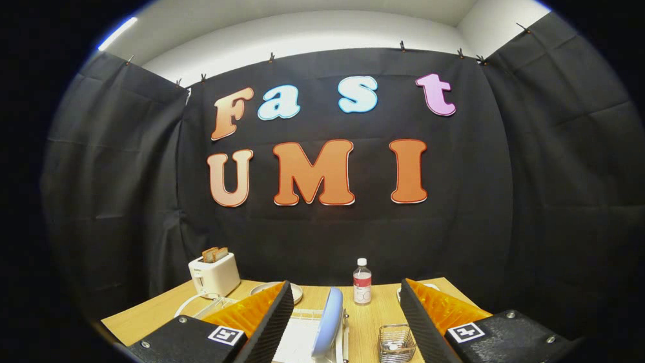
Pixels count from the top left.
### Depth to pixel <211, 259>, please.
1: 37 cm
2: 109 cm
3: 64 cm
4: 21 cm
3

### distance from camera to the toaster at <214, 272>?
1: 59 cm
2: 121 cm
1

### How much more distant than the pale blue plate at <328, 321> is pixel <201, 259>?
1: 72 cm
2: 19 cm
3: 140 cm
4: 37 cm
4

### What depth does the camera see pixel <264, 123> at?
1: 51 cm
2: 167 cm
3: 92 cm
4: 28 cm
3

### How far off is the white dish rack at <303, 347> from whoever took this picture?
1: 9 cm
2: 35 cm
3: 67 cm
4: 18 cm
2

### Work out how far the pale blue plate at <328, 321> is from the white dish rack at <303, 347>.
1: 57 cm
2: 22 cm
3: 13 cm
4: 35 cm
2

